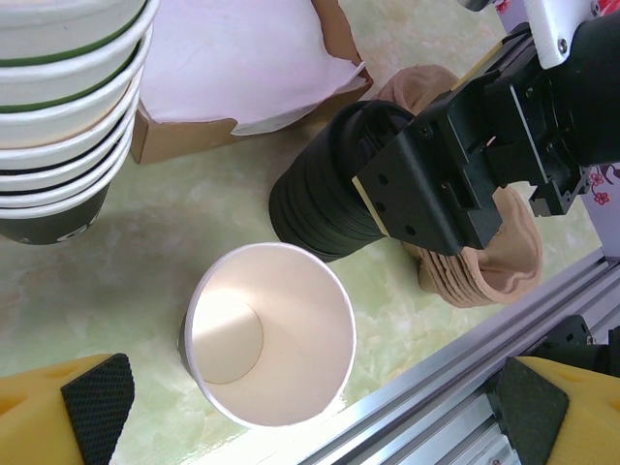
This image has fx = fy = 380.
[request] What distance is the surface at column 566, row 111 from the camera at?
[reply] 14.2 centimeters.
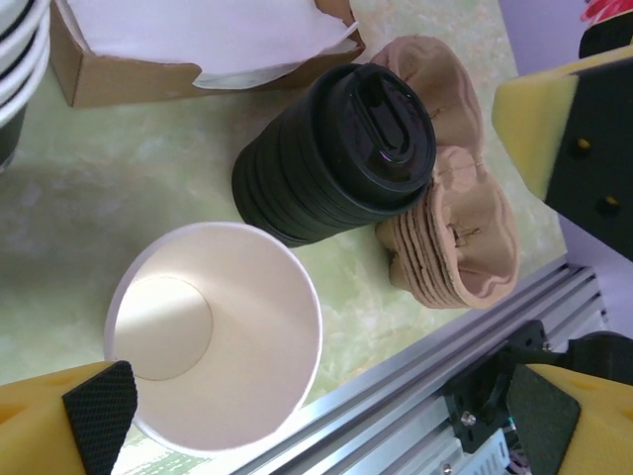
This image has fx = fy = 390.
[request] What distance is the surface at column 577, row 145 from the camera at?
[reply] 10.2 centimeters.
